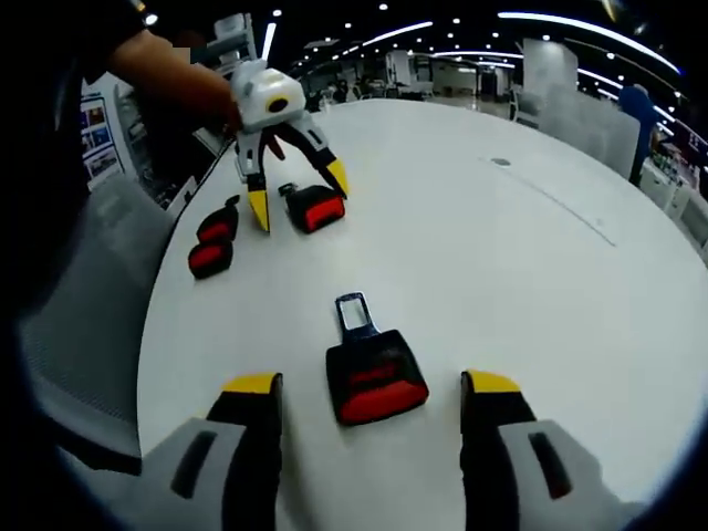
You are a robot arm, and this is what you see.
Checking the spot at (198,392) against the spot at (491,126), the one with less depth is the spot at (198,392).
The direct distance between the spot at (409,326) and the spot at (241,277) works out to 165 millimetres.
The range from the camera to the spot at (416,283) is 179 millimetres.
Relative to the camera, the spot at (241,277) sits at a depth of 210 millimetres.
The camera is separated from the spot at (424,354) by 138 millimetres.
